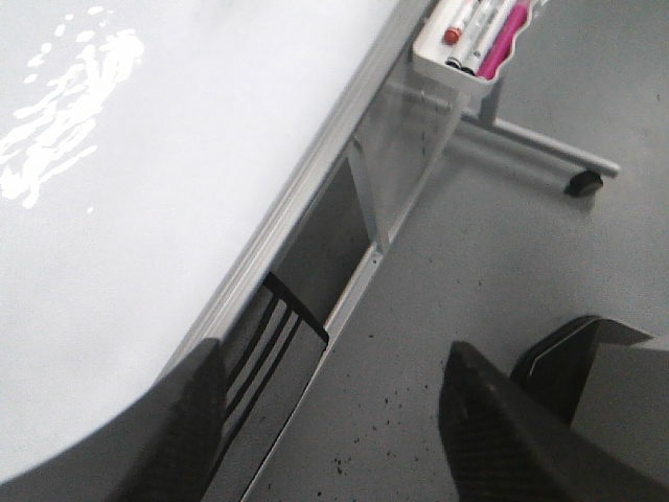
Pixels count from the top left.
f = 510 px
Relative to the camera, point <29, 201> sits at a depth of 8.8 inches.
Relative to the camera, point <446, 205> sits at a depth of 45.6 inches.
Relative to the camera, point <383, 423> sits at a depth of 39.6 inches.
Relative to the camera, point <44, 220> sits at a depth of 8.9 inches.
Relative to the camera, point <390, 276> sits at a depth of 43.9 inches.
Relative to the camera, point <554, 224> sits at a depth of 43.9 inches.
